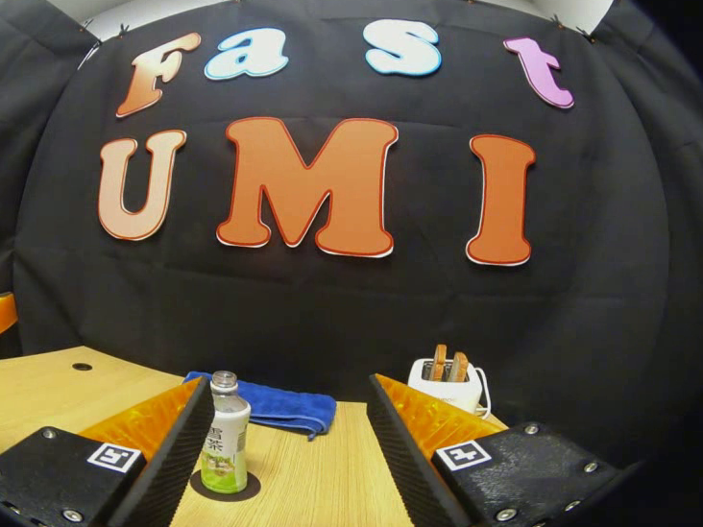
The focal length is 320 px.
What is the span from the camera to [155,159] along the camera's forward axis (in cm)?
54.0

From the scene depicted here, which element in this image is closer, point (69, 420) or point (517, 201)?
point (69, 420)

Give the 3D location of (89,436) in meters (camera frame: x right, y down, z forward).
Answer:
(-0.083, 0.071, 0.059)

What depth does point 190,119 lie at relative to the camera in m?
0.547

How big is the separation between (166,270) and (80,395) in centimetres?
35.9

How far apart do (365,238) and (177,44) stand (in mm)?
865

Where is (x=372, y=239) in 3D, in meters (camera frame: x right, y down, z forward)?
(0.036, -0.046, 0.528)

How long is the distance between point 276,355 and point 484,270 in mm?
430

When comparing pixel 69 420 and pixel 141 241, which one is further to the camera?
pixel 141 241

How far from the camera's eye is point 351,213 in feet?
1.725

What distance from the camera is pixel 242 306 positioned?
54.9 centimetres

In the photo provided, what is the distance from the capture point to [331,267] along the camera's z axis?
1.764 ft

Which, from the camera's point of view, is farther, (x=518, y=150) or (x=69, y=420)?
(x=518, y=150)

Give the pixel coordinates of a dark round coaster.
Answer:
(242, 495)

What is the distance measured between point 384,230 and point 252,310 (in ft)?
0.964

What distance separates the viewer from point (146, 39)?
589mm

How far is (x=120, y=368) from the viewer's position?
20.79 inches

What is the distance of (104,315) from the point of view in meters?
0.555
